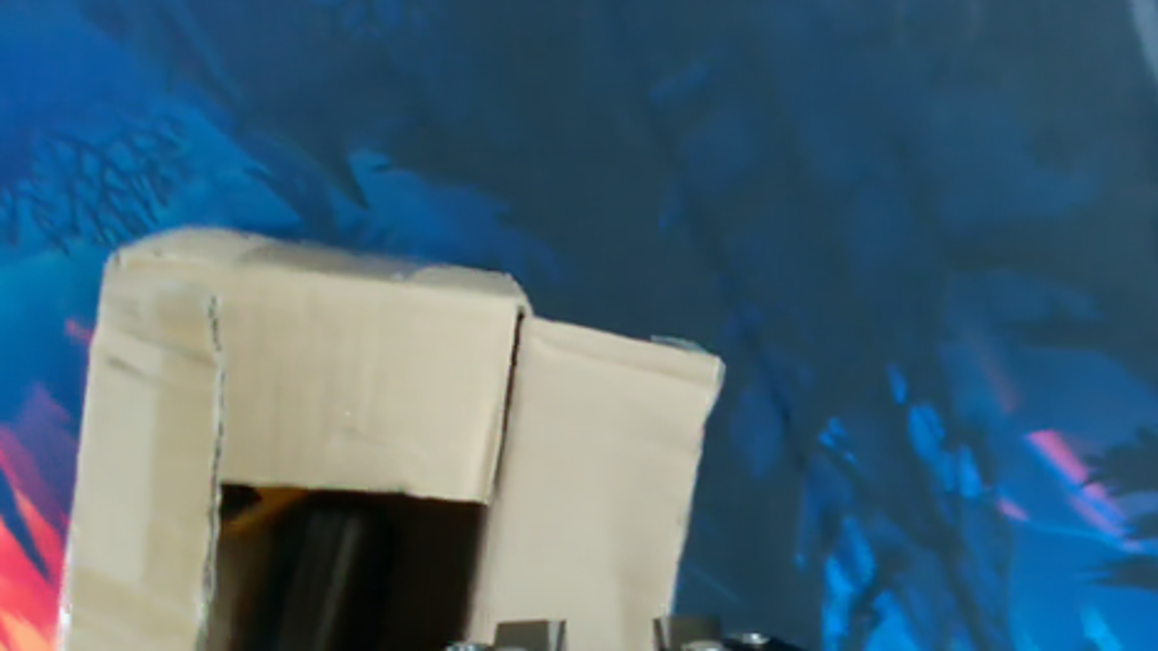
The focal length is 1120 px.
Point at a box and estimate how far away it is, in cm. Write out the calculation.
Position in the image: (339, 381)
Opposite edges: (74, 499), (674, 566)
Span in the image = sqrt((674 - 74)**2 + (566 - 499)**2) = 604 px
Physical span ~ 15.7 cm
Depth = focal length * physical span / span in the image = 1120 * 15.7 / 604 = 29.1 cm
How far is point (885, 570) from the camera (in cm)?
47.9
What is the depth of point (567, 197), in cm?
44.3
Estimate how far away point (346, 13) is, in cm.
42.3
